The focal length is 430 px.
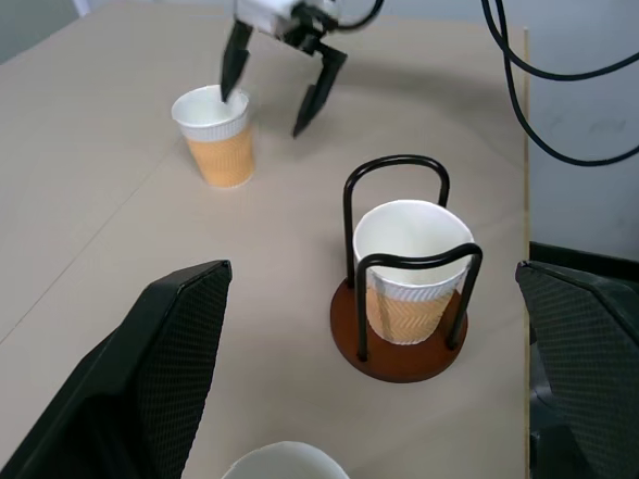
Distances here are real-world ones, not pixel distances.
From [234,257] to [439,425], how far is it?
21.5cm

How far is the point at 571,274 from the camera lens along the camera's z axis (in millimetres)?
85

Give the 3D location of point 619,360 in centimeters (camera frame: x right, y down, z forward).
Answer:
(4.8, 1.9, 6.7)

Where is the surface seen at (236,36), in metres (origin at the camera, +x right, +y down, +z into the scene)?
(-0.073, -0.178, 0.376)

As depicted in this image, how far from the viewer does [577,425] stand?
78 mm

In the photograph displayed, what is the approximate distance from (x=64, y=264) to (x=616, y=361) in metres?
0.433

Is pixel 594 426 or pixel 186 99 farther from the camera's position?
pixel 186 99

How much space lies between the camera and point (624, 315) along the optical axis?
6.8 centimetres

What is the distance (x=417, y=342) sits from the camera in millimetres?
303

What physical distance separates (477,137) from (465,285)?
0.270 m

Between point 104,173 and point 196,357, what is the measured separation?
1.518ft

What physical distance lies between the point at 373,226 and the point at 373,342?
9.0 centimetres

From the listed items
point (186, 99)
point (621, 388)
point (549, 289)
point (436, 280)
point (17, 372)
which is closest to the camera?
point (621, 388)

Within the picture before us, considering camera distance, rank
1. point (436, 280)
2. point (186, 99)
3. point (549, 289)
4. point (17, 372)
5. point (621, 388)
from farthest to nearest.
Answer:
point (186, 99) → point (17, 372) → point (436, 280) → point (549, 289) → point (621, 388)

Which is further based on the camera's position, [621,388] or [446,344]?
[446,344]

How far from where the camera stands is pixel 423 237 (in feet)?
0.895

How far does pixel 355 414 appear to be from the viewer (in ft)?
0.938

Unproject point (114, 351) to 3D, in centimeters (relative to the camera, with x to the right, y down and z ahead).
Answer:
(-3.0, 1.7, 6.4)

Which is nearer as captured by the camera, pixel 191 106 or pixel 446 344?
pixel 446 344

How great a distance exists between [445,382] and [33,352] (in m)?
0.316

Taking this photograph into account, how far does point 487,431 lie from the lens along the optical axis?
27.2 centimetres

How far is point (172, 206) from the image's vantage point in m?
0.434

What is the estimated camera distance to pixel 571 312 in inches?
3.17
